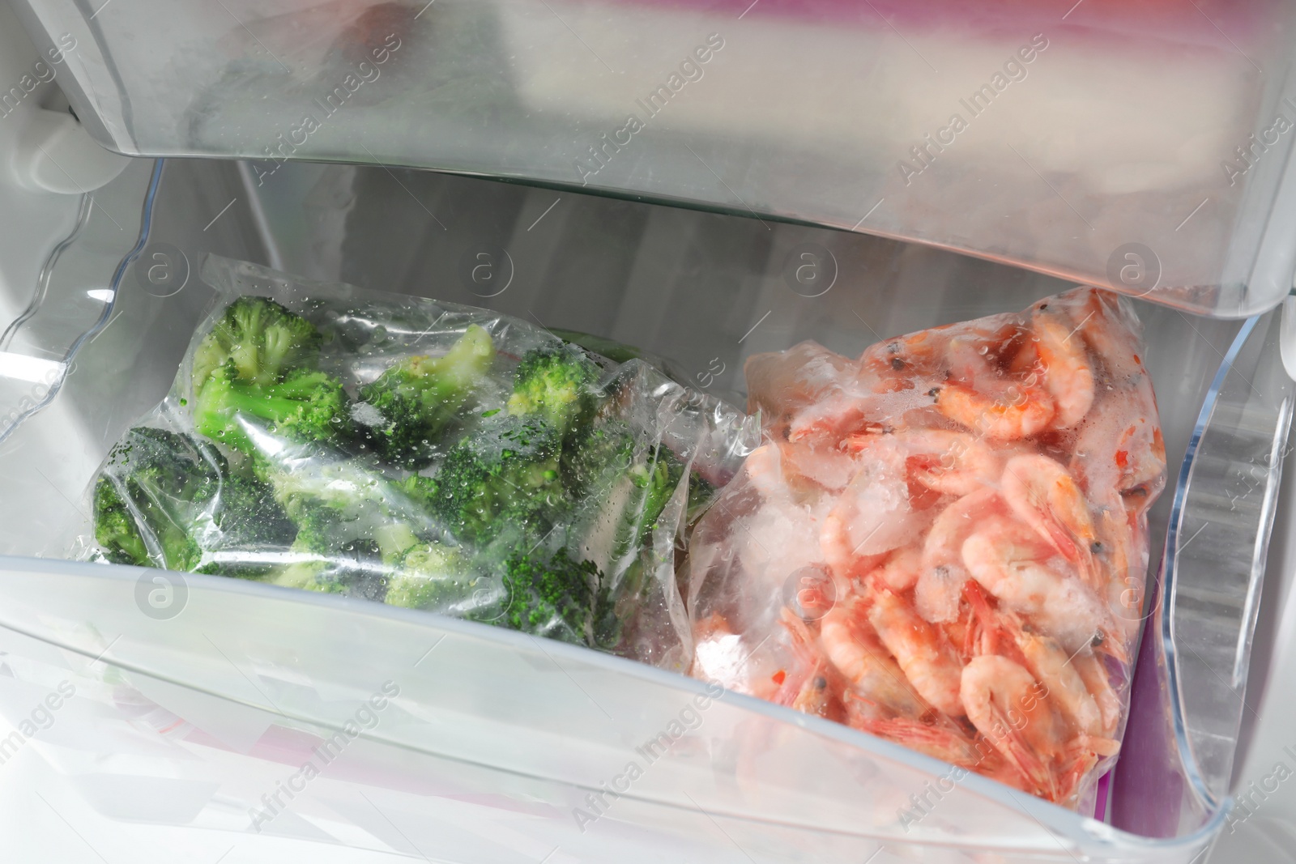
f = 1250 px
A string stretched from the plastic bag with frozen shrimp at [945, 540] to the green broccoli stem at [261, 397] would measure 10.5 in.
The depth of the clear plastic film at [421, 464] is 18.6 in.
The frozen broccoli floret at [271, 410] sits 19.0 in from the camera.
